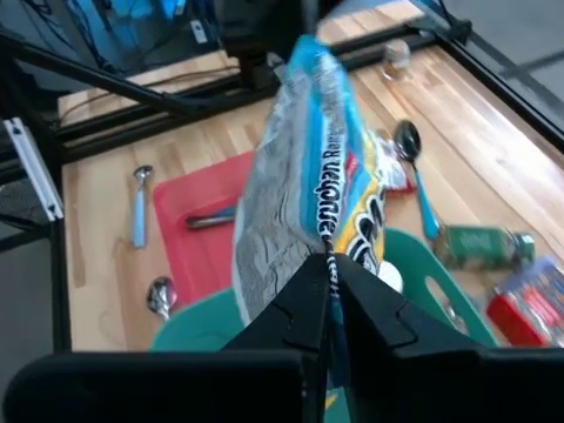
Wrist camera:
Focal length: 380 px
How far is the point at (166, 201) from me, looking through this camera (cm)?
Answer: approximately 53.6 cm
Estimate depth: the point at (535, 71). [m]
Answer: approximately 1.900 m
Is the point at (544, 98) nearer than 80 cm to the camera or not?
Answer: no
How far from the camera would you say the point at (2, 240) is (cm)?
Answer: approximately 162.1 cm
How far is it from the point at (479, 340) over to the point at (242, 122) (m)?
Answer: approximately 0.494 m
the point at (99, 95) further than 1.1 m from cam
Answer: no
